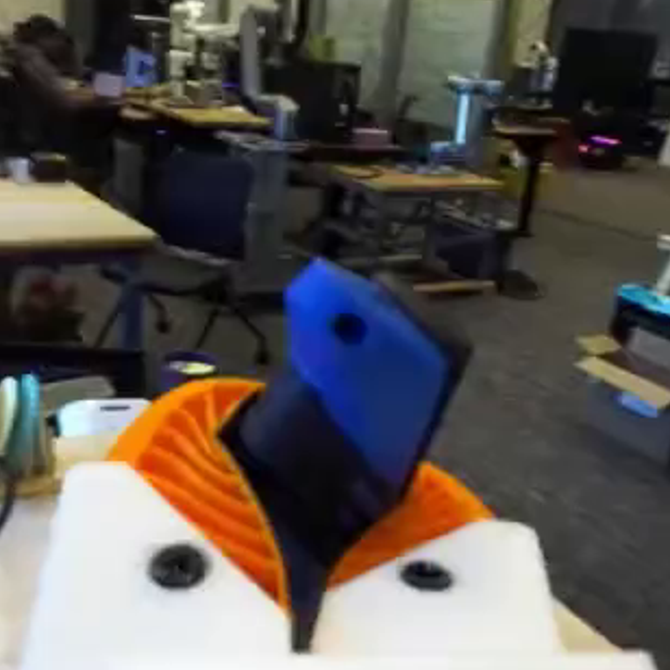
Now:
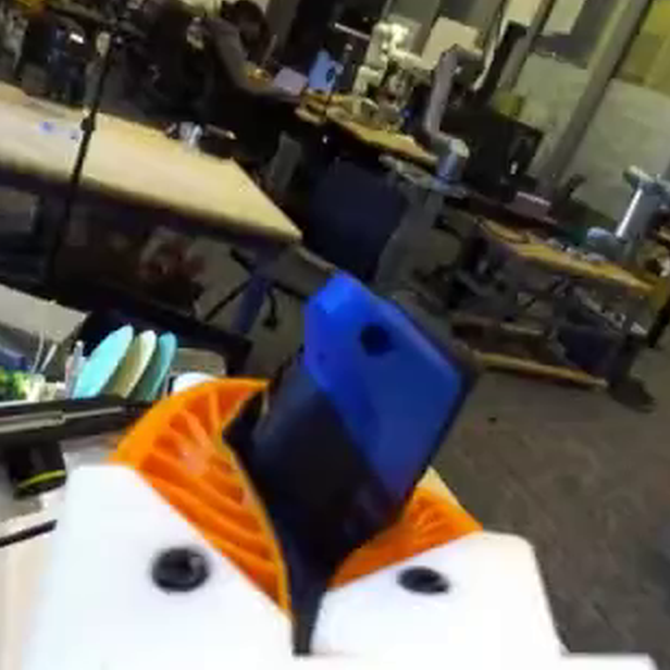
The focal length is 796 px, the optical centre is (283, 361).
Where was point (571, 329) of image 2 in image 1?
[446, 243]
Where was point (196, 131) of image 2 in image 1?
[24, 163]
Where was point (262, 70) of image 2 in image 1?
[78, 82]
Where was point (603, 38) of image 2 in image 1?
out of view
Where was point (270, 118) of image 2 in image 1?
[98, 128]
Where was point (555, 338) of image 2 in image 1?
[435, 256]
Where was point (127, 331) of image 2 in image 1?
out of view
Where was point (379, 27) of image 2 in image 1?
[174, 7]
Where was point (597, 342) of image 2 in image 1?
[471, 248]
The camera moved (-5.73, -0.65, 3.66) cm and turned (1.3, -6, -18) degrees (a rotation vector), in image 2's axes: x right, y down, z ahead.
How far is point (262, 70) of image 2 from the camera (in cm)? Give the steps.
Same point in image 1: (78, 82)
Lens distortion: small
With the camera's turn undone = (78, 82) rotated by (-1.3, 6, 18) degrees = (255, 70)
Parallax in x = 255 - 262 = -7 px, too small to triangulate
Depth by eye ~ 582.0 cm
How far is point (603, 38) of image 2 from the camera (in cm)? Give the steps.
Same point in image 1: out of view, so can't triangulate
Depth by eye ~ 594.4 cm
